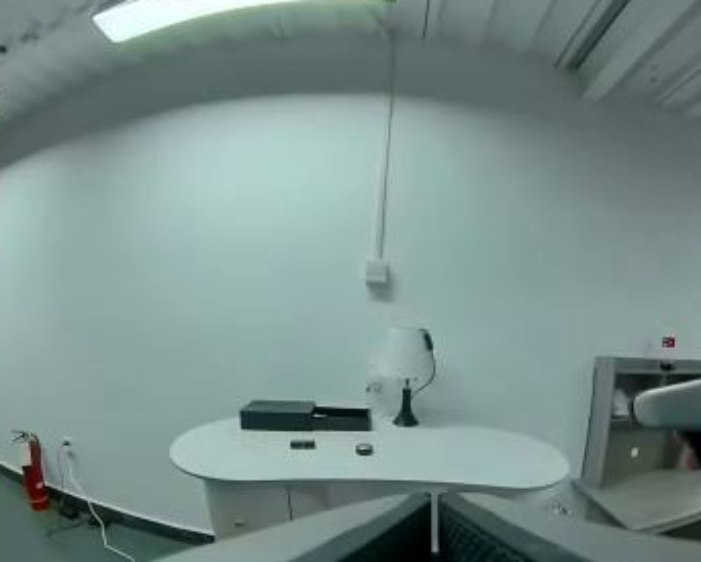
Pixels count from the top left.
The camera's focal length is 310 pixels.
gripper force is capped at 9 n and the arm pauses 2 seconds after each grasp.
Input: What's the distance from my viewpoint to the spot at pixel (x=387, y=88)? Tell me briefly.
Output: It's 1350 millimeters away.
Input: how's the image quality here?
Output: it's a bit soft and low-res, with a dim greenish tint and wide-angle distortion.
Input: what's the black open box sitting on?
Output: it's sitting on the white table with the rounded ends.
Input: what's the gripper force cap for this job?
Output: 9 n
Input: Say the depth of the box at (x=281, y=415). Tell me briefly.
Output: Roughly 964 millimeters from the viewpoint.
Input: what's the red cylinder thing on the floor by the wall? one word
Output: extinguisher
